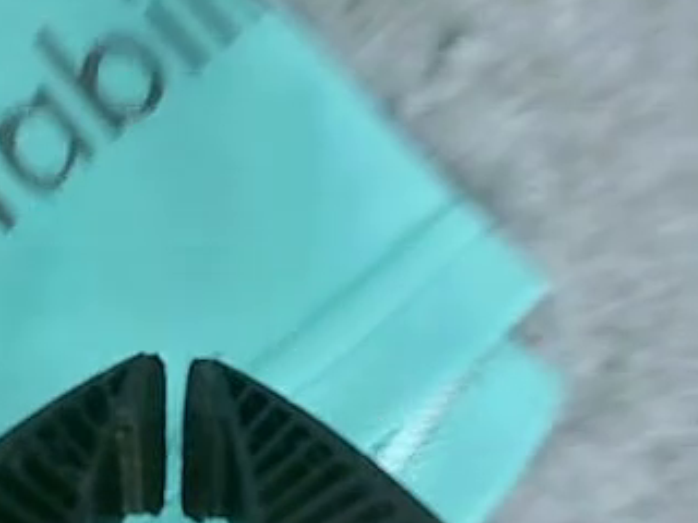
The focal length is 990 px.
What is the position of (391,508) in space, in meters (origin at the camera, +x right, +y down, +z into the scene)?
(0.004, 0.025, 0.101)

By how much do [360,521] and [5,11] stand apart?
96 millimetres

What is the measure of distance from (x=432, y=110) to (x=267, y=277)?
0.131 ft

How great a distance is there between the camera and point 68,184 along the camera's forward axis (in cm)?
14.7

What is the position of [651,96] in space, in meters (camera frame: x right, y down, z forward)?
(0.048, -0.027, 0.164)

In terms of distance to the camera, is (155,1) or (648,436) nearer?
(155,1)

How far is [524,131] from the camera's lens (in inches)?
6.44

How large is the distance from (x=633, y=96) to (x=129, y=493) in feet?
0.335

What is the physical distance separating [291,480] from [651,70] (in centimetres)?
9.6

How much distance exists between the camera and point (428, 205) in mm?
157

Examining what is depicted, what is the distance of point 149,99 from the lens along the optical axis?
148 millimetres

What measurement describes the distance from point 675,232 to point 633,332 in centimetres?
1.8

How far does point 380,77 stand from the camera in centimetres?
16.1

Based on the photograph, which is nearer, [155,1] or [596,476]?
[155,1]

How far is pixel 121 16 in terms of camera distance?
14.8cm

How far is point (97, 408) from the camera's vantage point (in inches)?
4.52

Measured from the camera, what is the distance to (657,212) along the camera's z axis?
0.166m

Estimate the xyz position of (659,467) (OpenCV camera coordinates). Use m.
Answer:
(0.050, 0.033, 0.170)

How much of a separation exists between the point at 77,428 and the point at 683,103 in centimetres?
10.9

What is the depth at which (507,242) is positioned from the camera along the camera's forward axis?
165mm
